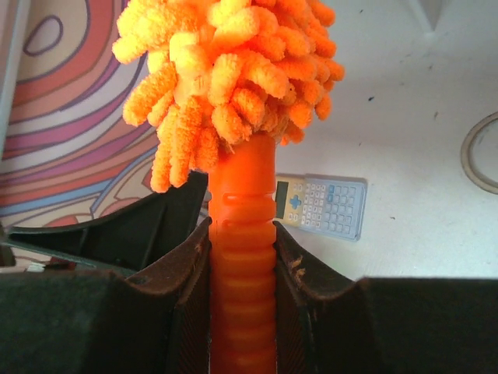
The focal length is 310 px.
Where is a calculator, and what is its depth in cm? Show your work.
Location: (324, 206)
Edge pixels: (316, 232), (322, 177)
Apparent size = sqrt((322 - 316)**2 + (232 - 177)**2) = 55 px
True size ~ 8.1 cm
Depth = focal length * true size / apparent size = 310 * 8.1 / 55 = 45.7 cm
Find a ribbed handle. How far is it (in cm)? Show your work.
Location: (243, 233)
Edge pixels: (211, 254), (275, 254)
Apparent size = 275 - 211 = 64 px
True size ~ 2.2 cm
Depth = focal length * true size / apparent size = 310 * 2.2 / 64 = 10.7 cm
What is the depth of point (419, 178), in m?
0.377
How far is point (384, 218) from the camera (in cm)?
40.1
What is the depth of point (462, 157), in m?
0.346
